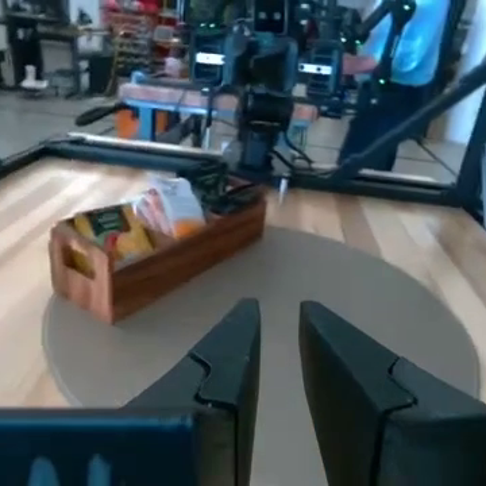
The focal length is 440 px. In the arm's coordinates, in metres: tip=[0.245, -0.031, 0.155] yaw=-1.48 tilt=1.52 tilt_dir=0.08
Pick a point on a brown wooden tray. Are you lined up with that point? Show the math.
Brown wooden tray: at (177, 263)
Spot straight below the gripper: below the image
Gap right in the image ≈ -0.062 m
Gap up in the image ≈ 0.294 m
Image right, in the arm's axes = (cos(yaw), sin(yaw)) = (cos(-1.48), sin(-1.48)) = (0.091, -0.996)
Image up, in the arm's axes = (-sin(yaw), cos(yaw)) = (0.996, 0.091)
Move = gap right × image right + gap up × image up = -0.062 × (0.091, -0.996) + 0.294 × (0.996, 0.091) = (0.287, 0.089) m
Target = tip + move = (0.245, -0.031) + (0.287, 0.089) = (0.532, 0.058) m
Distance to move = √(0.287² + 0.089²) = 0.300 m
Lined up (within 0.02 m)? 0.300 ≥ 0.02, so no
